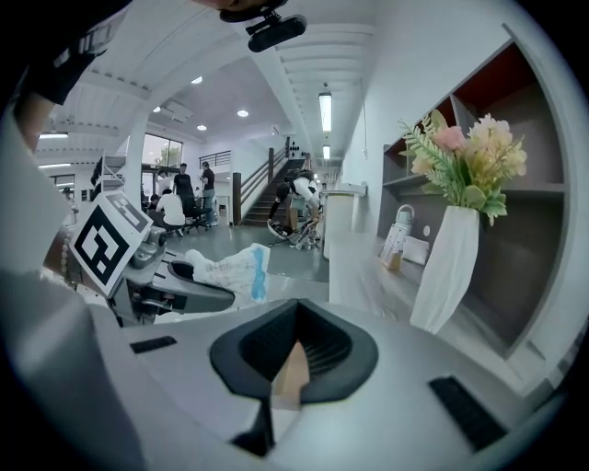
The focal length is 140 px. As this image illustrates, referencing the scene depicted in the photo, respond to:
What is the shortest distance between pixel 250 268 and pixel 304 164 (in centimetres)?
425.0

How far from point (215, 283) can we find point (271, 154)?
4258mm

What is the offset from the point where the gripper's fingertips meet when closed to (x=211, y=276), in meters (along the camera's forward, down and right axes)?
(0.034, 0.000, -0.095)

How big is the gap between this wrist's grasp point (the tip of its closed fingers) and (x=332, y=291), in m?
0.227

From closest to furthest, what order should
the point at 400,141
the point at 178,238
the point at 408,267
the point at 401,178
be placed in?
the point at 408,267 → the point at 400,141 → the point at 401,178 → the point at 178,238

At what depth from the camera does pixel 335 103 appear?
6.787ft

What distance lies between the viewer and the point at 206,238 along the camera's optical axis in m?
2.122

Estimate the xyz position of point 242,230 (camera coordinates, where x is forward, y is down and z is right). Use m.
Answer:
(2.831, -0.002, -1.207)

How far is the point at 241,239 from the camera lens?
2.176m

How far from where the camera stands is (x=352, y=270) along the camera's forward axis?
1.302 feet

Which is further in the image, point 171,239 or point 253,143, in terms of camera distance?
point 253,143

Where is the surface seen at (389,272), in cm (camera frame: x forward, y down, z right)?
(38.1, 13.3, 28.5)

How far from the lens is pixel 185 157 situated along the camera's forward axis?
3.497 meters

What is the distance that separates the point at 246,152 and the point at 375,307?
402.1 centimetres

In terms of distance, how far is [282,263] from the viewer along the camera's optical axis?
4.688ft

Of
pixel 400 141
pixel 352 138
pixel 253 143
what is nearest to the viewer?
pixel 400 141

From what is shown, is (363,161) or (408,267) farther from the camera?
(363,161)

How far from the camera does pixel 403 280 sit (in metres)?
0.333

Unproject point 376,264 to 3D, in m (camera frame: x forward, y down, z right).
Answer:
(0.439, 0.118, 0.270)

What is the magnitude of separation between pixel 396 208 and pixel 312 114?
301.3 centimetres

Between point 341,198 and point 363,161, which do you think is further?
point 363,161

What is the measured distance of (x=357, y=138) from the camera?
6.682 feet

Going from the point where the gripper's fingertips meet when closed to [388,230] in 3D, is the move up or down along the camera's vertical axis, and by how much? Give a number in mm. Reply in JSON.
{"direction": "up", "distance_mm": 53}

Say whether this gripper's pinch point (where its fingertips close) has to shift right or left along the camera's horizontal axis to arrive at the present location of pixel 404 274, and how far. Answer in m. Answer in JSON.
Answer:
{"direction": "right", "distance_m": 0.338}

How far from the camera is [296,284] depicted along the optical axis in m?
1.144

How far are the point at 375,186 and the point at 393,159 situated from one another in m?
0.551

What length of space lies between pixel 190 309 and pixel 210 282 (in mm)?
37
